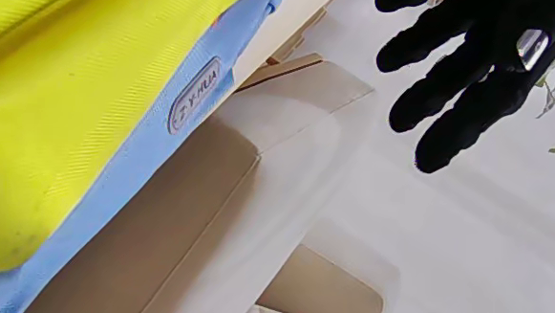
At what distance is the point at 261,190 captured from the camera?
0.61 metres

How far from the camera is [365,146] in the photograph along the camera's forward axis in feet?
2.31

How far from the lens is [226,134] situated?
2.137ft

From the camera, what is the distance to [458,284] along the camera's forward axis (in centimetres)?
59.7

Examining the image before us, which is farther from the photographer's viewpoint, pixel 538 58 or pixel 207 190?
pixel 207 190

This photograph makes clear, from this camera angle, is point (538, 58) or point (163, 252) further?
point (163, 252)

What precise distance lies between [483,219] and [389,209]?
0.14m

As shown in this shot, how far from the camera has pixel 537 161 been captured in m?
0.79

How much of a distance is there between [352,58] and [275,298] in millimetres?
444

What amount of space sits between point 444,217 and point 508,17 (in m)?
0.45

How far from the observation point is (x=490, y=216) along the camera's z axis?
26.84 inches

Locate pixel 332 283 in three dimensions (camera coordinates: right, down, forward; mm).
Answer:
(61, 138, 558)

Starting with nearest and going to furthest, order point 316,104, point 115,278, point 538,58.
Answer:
point 538,58 < point 115,278 < point 316,104

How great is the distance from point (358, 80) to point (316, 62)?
0.07 meters

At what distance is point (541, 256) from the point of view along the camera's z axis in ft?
2.16

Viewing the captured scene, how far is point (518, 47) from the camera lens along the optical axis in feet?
0.78

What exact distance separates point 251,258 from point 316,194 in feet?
0.40

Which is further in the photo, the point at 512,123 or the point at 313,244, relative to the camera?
the point at 512,123

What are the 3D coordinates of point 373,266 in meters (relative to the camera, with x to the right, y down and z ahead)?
(0.109, 0.125, 0.582)

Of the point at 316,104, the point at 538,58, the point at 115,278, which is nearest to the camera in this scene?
the point at 538,58

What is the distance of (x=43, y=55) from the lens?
0.15 metres

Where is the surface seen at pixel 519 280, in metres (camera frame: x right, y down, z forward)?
(0.303, 0.156, 0.624)

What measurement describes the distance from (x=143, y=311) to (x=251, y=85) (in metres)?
0.34
